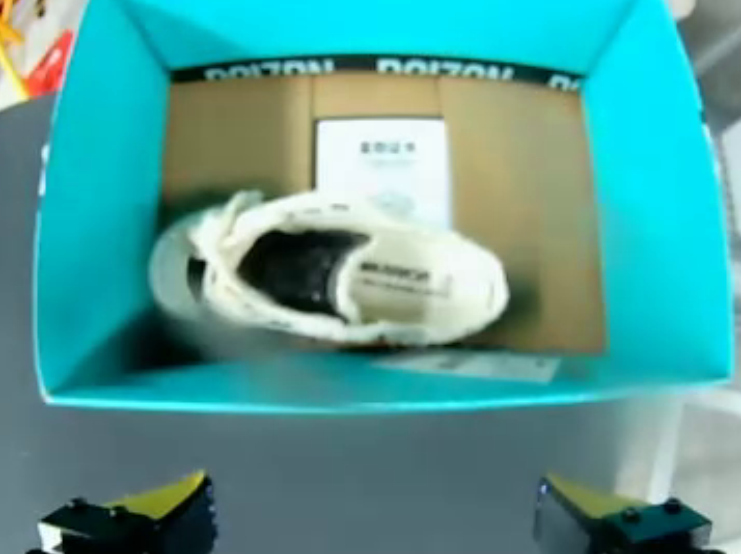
Width across the white sneaker, please. Use cm. 8.3 centimeters
What is the Euclidean distance between the teal box at (162, 19) and the white sneaker at (310, 264)? Use cm. 23.6 centimeters
Give me the depth of the white sneaker. Use cm. 27.2 centimeters
